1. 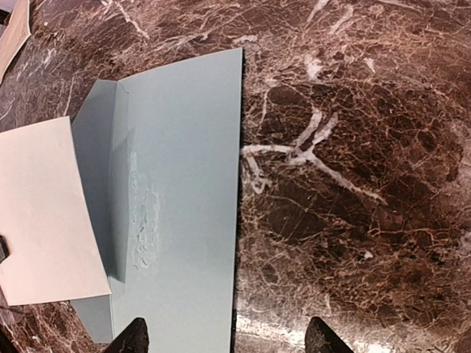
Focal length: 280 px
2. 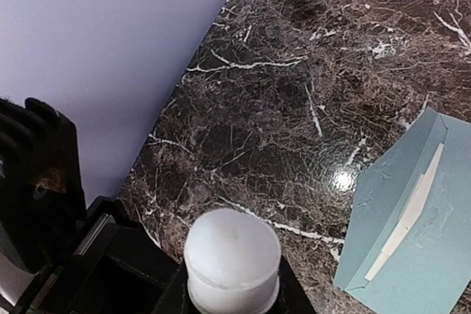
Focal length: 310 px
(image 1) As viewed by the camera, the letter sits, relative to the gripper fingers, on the left.
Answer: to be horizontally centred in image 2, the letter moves left.
